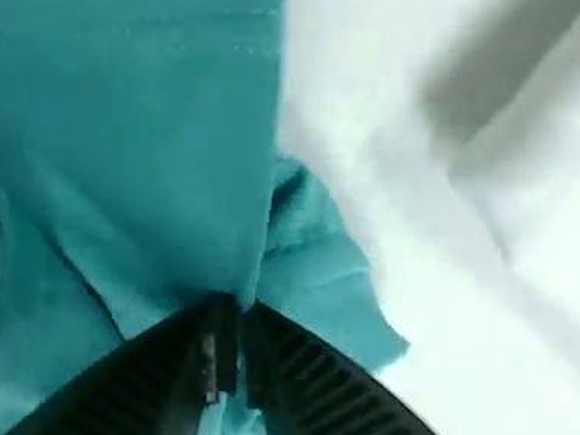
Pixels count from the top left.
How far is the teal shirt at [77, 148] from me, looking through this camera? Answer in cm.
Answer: 13.9 centimeters
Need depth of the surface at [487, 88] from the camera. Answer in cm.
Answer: 13.6 centimeters
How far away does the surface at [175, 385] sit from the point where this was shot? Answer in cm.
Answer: 10.6 centimeters
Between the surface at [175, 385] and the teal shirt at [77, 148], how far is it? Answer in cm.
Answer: 5.8 centimeters
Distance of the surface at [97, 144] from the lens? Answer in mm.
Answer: 139 millimeters
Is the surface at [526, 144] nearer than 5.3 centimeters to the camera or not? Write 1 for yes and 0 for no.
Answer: 0
